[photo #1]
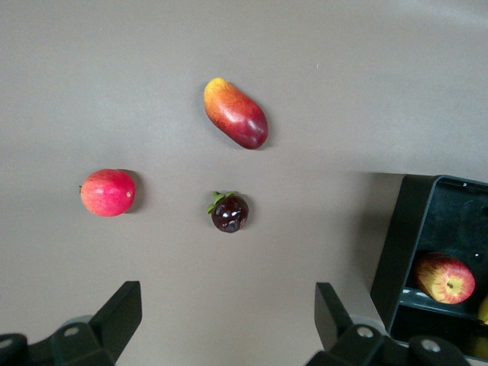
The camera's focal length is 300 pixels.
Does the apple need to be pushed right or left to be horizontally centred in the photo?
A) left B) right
B

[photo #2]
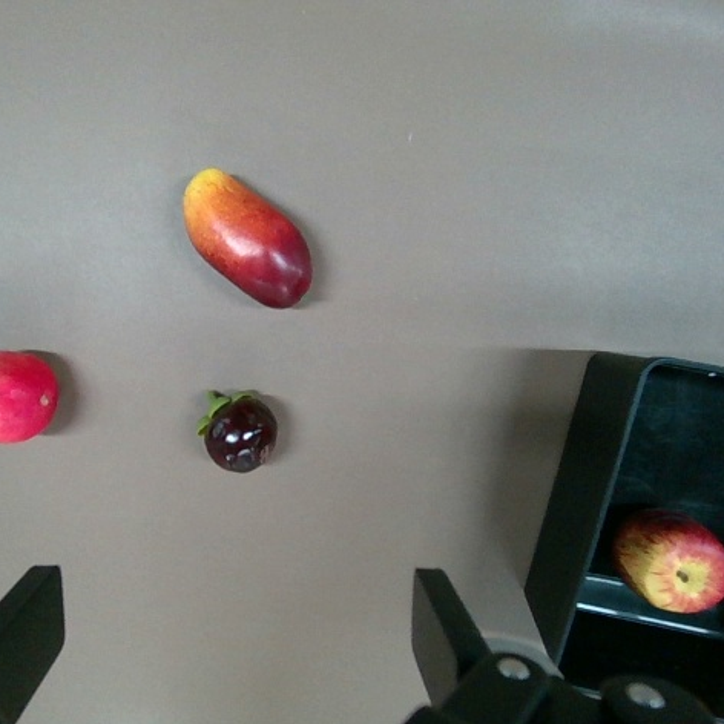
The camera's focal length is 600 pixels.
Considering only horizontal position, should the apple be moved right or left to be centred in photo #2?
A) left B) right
A

